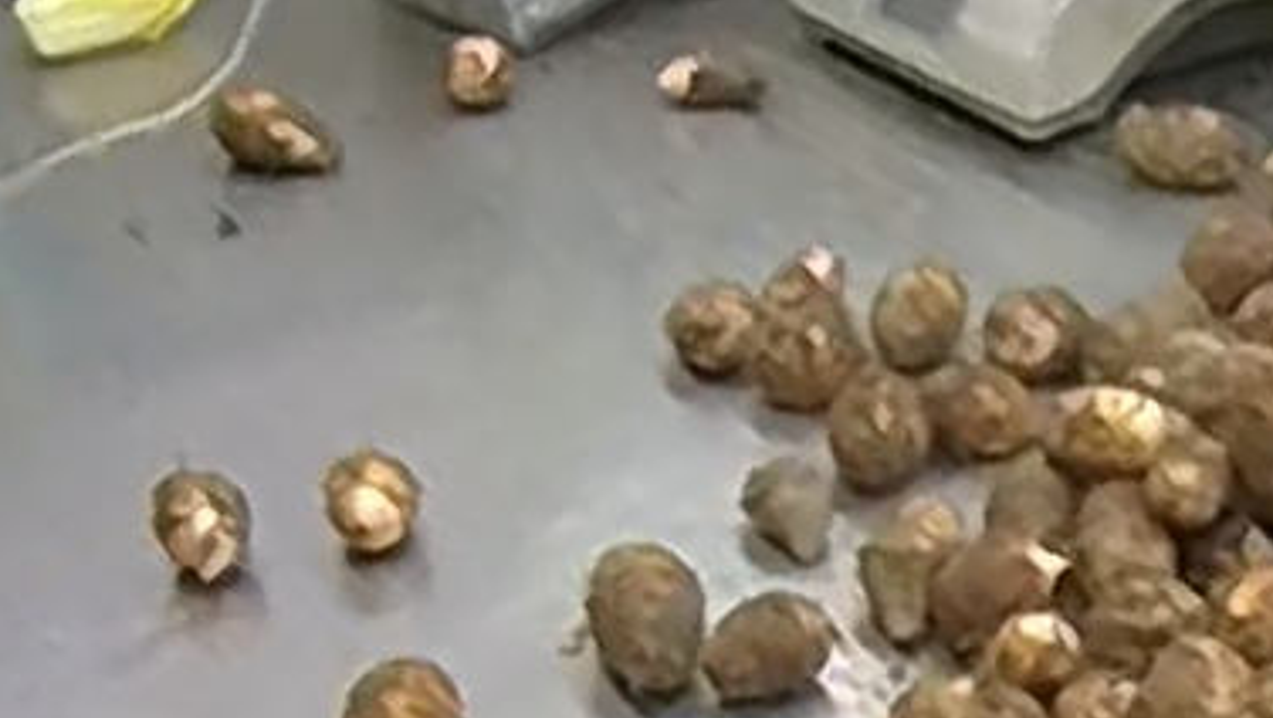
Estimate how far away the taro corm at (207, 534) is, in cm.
84.4
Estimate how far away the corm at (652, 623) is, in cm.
76.6
